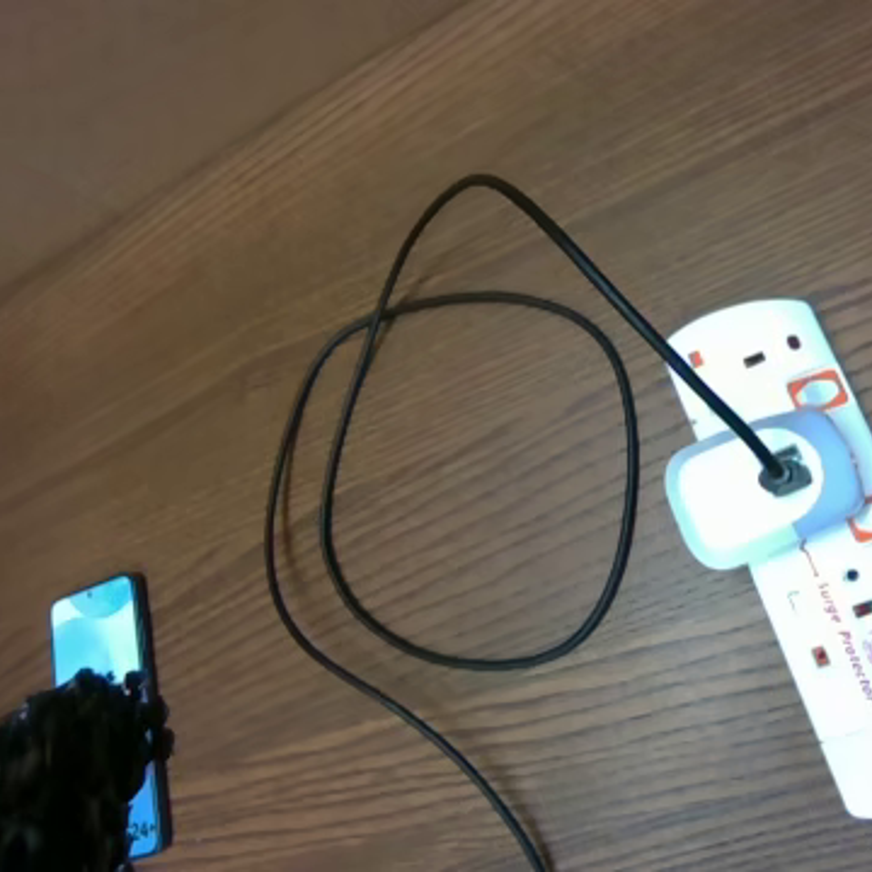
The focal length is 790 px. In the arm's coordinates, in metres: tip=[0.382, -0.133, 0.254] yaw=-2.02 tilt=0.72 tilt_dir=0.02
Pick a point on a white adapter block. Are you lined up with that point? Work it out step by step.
White adapter block: pixel (752, 492)
Spot straight below the gripper: (757, 629)
Offset right in the image ≈ 0.006 m
Offset up in the image ≈ 0.052 m
Image right, in the arm's axes = (cos(yaw), sin(yaw)) = (cos(-2.02), sin(-2.02)) = (-0.434, -0.901)
Image up, in the arm's axes = (-sin(yaw), cos(yaw)) = (0.901, -0.434)
Move = offset right × image right + offset up × image up = 0.006 × (-0.434, -0.901) + 0.052 × (0.901, -0.434) = (0.044, -0.028) m
New position = tip + move = (0.382, -0.133) + (0.044, -0.028) = (0.426, -0.161) m
Length of the move = √(0.044² + (-0.028)²) = 0.052 m
Lined up (within 0.02 m)? 0.052 ≥ 0.02, so no
